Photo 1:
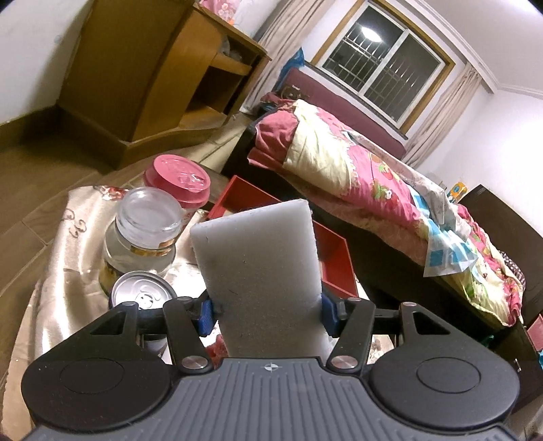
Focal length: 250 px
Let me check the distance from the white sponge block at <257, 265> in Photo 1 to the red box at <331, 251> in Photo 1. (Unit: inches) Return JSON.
{"result_in": 18.7}
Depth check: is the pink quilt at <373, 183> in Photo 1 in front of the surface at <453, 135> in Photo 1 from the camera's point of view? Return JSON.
{"result": true}
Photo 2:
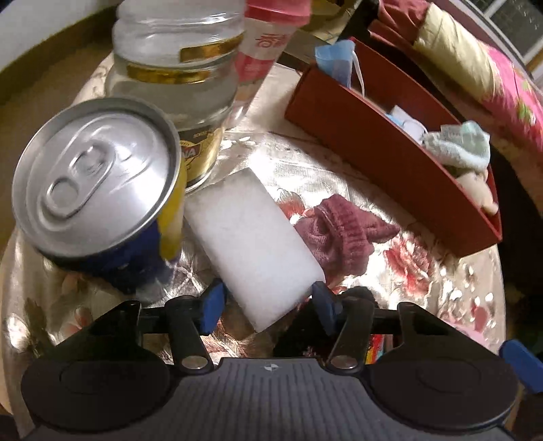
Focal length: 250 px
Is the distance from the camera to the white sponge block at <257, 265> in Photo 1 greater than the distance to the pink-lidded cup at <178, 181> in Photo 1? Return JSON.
{"result": false}
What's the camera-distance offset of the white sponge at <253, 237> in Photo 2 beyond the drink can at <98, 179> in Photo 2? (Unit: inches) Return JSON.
{"result_in": 3.9}
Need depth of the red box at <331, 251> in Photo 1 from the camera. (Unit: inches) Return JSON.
{"result_in": 22.0}
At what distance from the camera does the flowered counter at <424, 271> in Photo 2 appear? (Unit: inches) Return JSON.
{"result_in": 9.0}
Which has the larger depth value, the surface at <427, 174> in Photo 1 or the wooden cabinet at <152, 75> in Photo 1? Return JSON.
{"result": "surface at <427, 174> in Photo 1"}
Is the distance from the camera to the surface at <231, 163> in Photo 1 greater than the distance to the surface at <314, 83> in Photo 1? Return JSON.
{"result": false}
